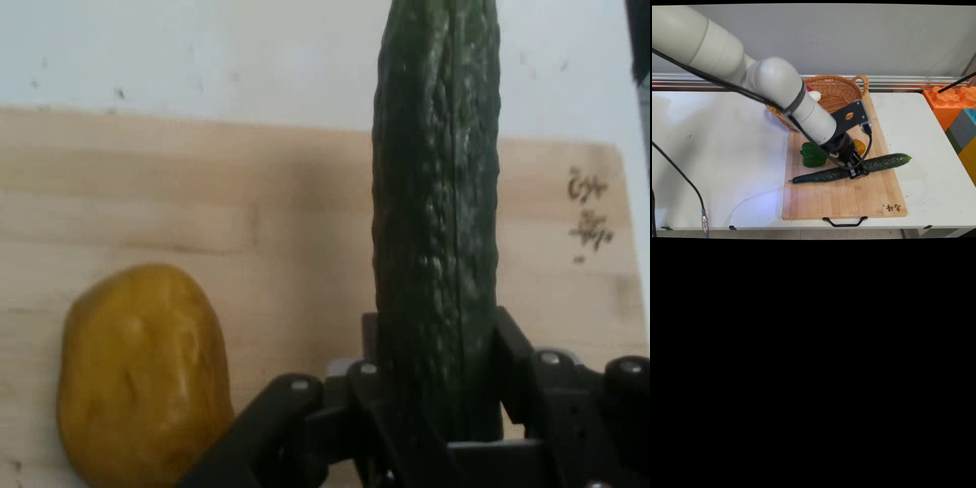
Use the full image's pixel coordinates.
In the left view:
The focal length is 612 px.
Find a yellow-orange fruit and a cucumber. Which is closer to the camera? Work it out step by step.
Yellow-orange fruit: at (142, 370), depth: about 21.0 cm
Cucumber: at (437, 233), depth: about 15.1 cm
Comparison: 15.1 < 21.0
Answer: cucumber
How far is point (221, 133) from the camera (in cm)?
30.0
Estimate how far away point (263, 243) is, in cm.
28.0
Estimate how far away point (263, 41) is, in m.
0.35
